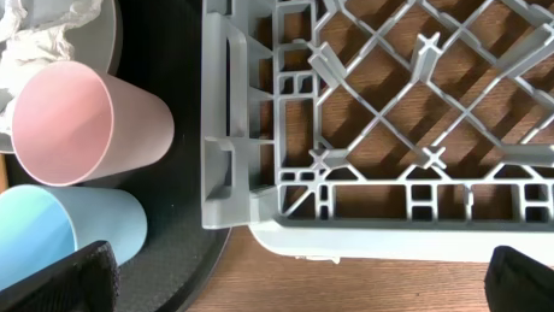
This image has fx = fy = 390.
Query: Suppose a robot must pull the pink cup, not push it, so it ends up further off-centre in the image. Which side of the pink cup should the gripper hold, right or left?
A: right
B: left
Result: B
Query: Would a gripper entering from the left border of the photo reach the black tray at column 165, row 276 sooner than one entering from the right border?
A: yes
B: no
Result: A
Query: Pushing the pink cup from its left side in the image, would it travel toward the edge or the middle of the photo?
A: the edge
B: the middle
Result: B
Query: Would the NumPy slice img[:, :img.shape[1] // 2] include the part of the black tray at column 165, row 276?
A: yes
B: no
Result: A
